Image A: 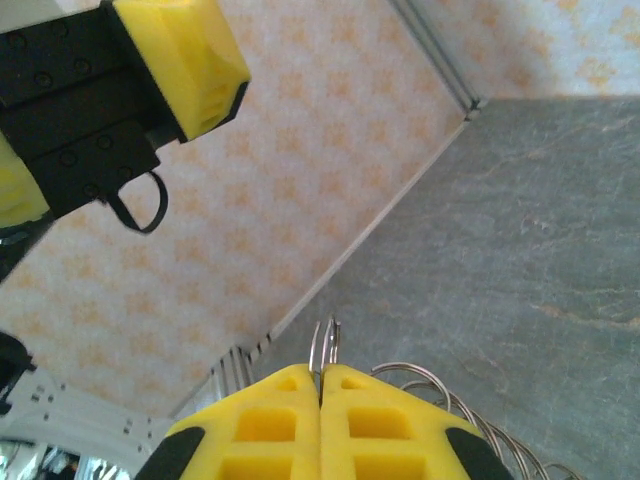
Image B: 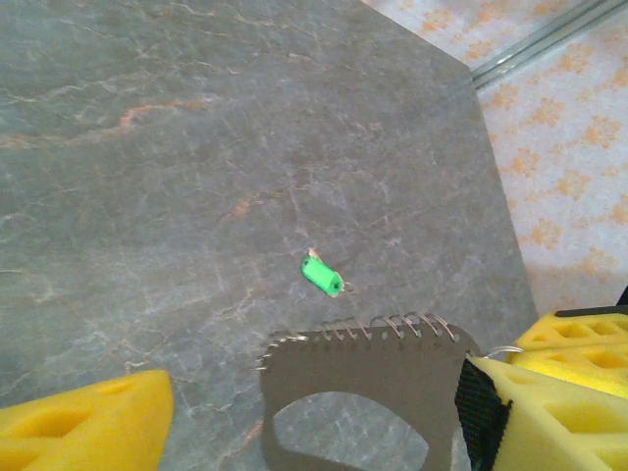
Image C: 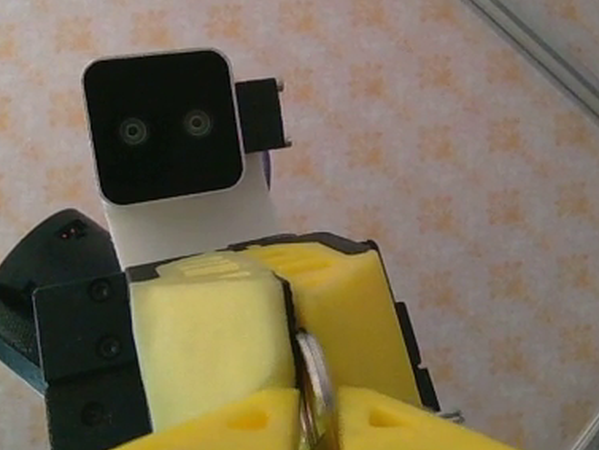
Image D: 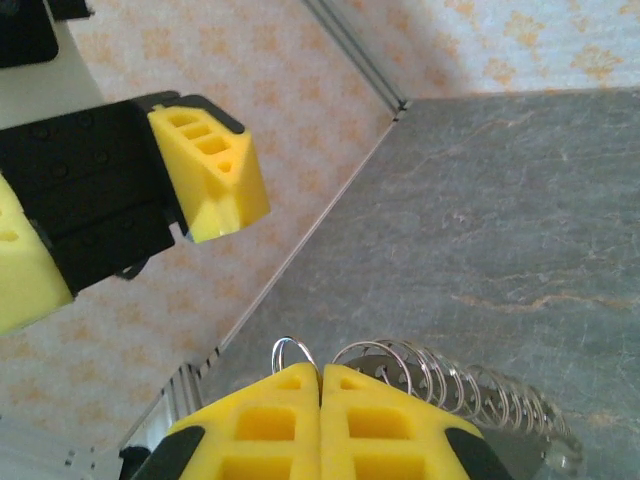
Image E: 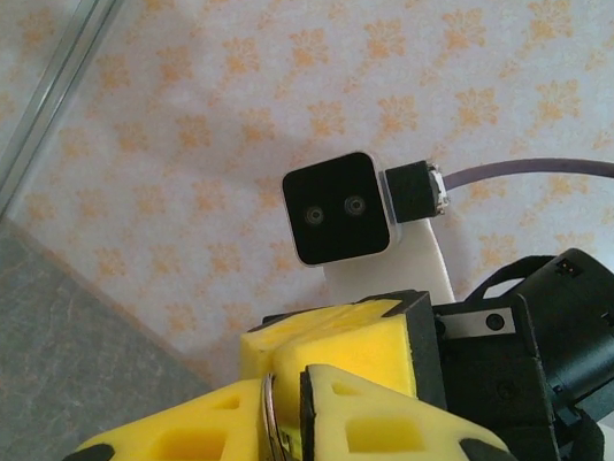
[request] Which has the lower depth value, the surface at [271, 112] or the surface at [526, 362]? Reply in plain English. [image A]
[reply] It's the surface at [526, 362].
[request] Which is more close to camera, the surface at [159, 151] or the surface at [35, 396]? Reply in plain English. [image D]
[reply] The surface at [159, 151] sits closer.
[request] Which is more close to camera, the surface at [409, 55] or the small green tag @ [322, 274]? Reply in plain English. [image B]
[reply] The small green tag @ [322, 274], by the look of it.
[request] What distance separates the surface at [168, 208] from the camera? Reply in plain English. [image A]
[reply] I'd say 27.9 inches.
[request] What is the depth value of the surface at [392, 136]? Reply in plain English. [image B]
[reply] I'd say 20.6 inches.
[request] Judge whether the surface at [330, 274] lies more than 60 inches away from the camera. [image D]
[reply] no
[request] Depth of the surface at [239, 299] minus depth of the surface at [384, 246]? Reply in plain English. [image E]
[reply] About 19.7 inches.
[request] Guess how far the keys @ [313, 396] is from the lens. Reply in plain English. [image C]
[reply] Looks like 3.7 inches.
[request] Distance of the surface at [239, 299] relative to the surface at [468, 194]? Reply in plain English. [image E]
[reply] Looks like 14.1 inches.
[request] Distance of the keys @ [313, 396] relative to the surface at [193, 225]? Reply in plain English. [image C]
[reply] Roughly 4.2 inches in a straight line.
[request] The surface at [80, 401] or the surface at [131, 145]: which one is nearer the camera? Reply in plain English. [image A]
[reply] Looks like the surface at [131, 145].
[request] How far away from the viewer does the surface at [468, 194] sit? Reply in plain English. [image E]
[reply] About 24.0 inches.
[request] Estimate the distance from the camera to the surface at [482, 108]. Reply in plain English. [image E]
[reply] Estimated at 22.9 inches.
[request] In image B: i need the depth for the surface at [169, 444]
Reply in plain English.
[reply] 9.9 inches or so.
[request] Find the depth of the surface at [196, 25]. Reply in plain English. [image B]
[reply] About 14.3 inches.
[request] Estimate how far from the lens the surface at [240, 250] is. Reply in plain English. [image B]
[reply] Maybe 12.9 inches.
